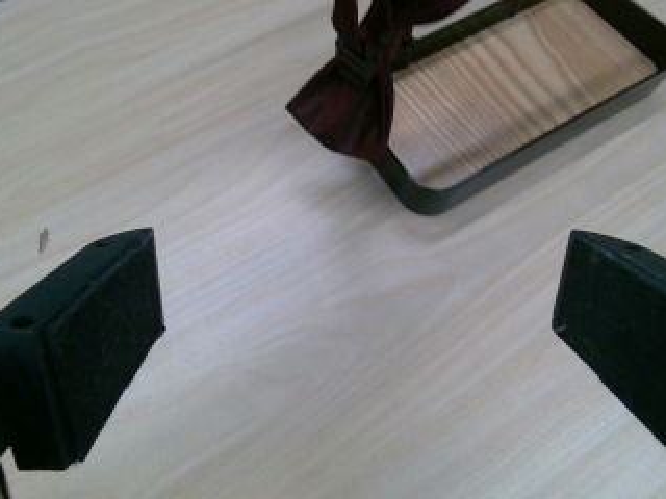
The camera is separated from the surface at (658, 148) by 11 inches.
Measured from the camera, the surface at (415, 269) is 10 inches away.
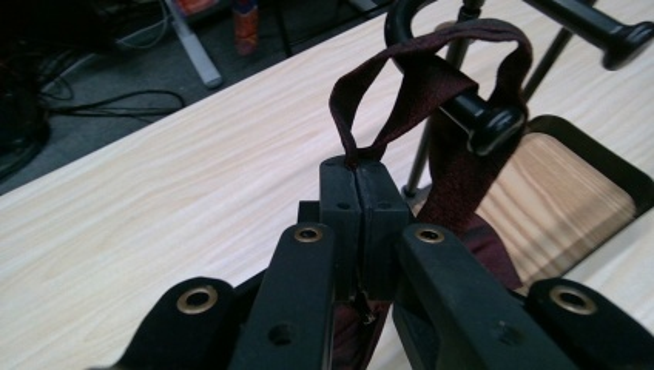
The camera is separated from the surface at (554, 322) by 2 inches.
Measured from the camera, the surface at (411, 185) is 9 inches away.
